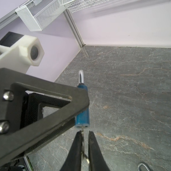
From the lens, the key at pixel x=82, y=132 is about 0.091 m away.
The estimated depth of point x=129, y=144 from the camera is 0.301 m.
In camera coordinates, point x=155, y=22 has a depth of 0.424 m.
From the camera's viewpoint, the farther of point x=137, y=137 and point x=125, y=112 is point x=125, y=112.
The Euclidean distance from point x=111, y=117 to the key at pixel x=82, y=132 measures 0.305 m.
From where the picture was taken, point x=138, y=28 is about 0.482 m away.
